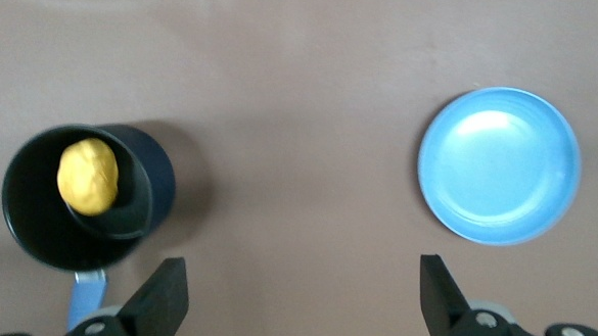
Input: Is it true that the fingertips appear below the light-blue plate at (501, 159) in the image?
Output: yes
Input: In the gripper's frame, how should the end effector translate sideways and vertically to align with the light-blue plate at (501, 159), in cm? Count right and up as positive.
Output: 23.4, -3.3
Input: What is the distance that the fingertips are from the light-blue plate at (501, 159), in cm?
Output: 41.2
